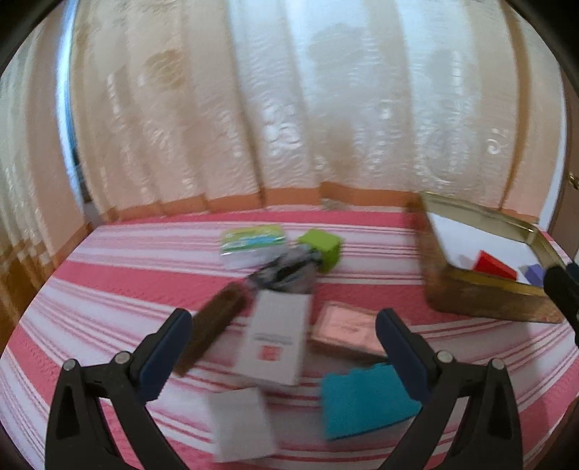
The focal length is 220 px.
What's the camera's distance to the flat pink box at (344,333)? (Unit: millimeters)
152 mm
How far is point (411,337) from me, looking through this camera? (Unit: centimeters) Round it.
8 cm
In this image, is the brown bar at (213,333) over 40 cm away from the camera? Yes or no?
no
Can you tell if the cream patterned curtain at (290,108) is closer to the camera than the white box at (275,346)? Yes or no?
no
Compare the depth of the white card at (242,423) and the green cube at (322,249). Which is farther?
the green cube
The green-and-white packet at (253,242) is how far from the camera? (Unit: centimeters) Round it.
24 cm
